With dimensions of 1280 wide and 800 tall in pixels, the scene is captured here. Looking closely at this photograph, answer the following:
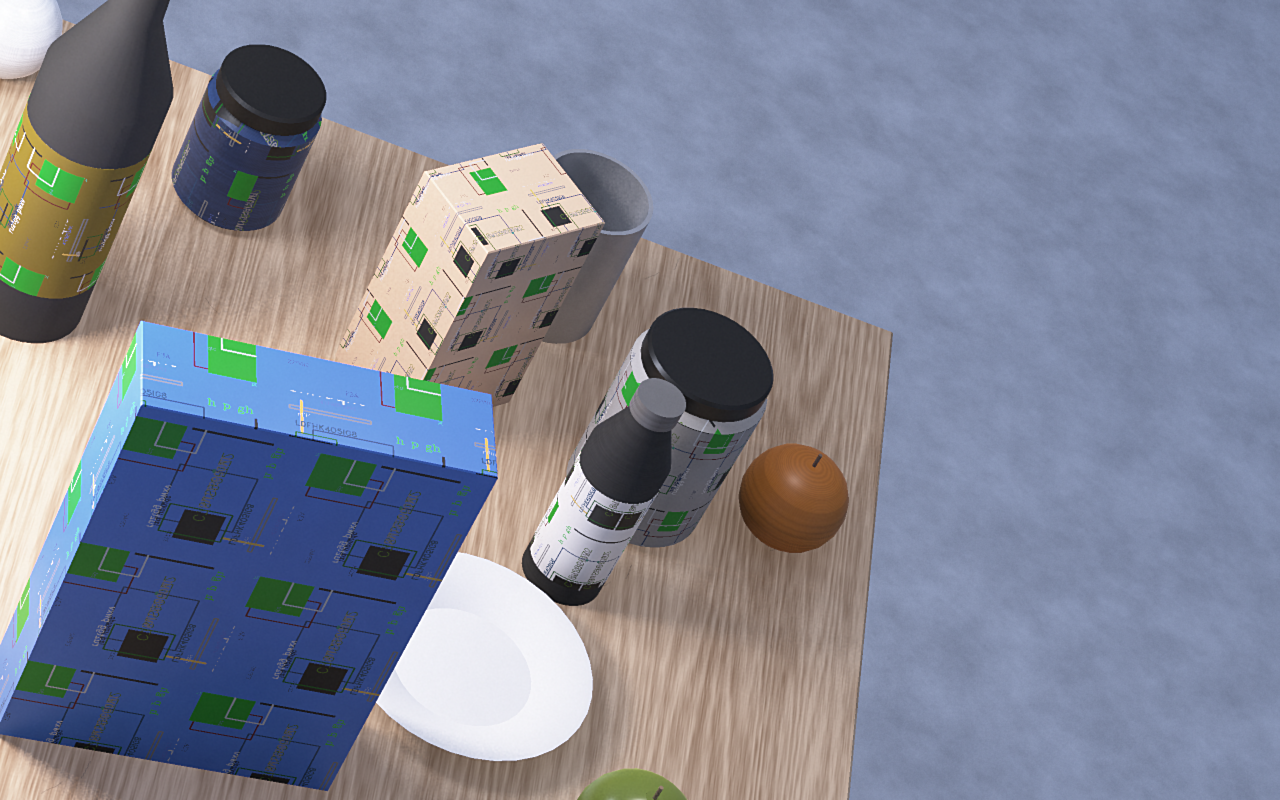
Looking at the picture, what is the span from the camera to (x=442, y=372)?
7.984ft

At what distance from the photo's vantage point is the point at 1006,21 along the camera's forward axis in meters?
4.078

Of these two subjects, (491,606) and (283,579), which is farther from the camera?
(491,606)

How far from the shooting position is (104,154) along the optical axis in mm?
2290

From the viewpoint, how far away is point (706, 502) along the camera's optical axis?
2.465 meters

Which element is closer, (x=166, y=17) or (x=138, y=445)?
(x=138, y=445)

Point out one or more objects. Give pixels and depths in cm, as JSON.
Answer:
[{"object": "plate", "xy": [491, 668], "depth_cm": 235.9}, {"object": "bottle", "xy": [605, 496], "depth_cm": 235.5}]

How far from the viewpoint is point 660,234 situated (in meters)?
3.655

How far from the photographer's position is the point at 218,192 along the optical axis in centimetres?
249.9

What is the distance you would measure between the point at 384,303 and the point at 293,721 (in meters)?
0.330

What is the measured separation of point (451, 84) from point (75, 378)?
1.330 meters

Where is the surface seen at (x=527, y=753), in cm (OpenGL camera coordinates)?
(-6.4, -20.2, -230.8)

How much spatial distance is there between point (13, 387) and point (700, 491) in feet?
1.361

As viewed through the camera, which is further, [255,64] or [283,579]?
[255,64]

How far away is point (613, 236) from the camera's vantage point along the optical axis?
250.5 cm

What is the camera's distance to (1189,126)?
4.077 metres

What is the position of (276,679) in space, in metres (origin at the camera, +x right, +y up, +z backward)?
(-0.196, -0.150, -2.179)

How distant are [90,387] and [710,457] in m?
0.370
